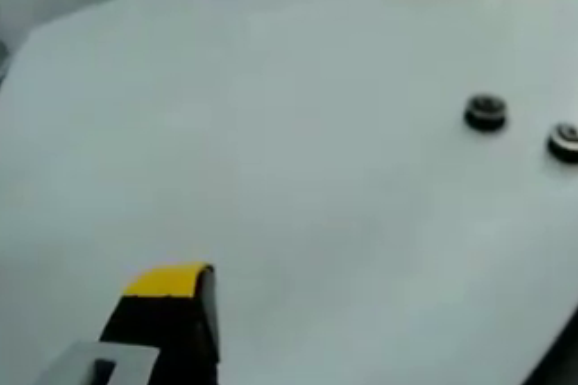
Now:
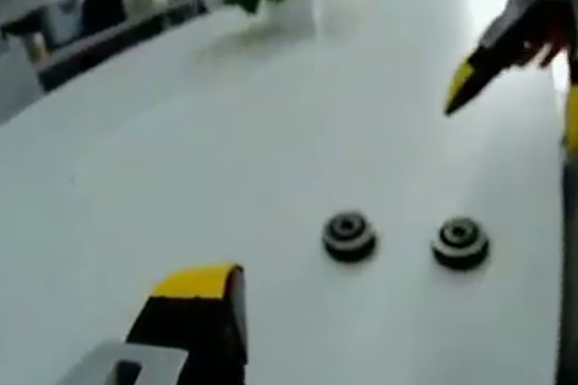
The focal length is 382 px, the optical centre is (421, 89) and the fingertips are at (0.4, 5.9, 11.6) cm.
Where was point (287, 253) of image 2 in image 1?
[430, 116]
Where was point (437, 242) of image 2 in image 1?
[554, 134]
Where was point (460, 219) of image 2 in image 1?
[575, 125]
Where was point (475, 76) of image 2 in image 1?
out of view
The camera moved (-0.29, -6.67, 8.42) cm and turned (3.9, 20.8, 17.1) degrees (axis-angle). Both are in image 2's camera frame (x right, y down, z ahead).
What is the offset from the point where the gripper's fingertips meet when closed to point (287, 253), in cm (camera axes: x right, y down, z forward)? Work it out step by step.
Same point in image 1: (430, 116)
Lens distortion: too large to triangulate
Depth: about 27.7 cm
Right of the camera: about -11.0 cm
Down from the camera: about 13.4 cm
Offset = (right, down, depth) - fingertips = (-11.0, 13.4, 27.7) - (0.4, 5.9, 11.6) = (-11.4, 7.5, 16.1) cm
Would the fingertips close on that exact spot? no
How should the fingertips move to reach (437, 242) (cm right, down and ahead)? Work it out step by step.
Same point in image 1: (554, 134)
Lens distortion: too large to triangulate
Depth: about 26.3 cm
Right of the camera: about 1.1 cm
Down from the camera: about 11.2 cm
Offset = (right, down, depth) - fingertips = (1.1, 11.2, 26.3) - (0.4, 5.9, 11.6) = (0.7, 5.3, 14.7) cm
Would the fingertips close on that exact spot? no
